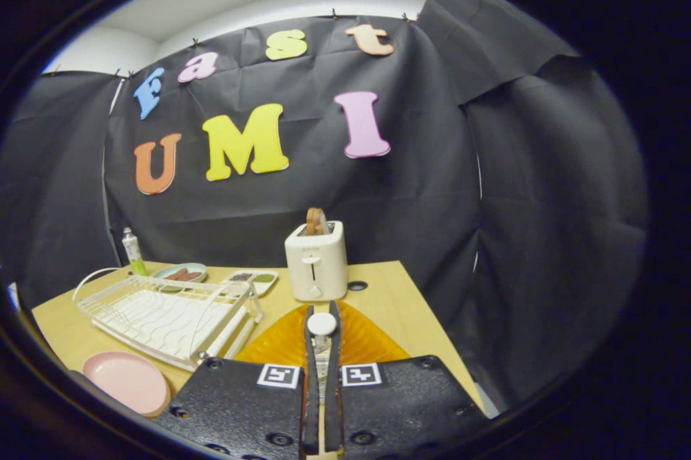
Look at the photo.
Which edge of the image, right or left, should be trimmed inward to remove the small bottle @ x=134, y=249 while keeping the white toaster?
Left.

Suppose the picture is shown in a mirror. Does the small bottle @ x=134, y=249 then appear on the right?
Yes.

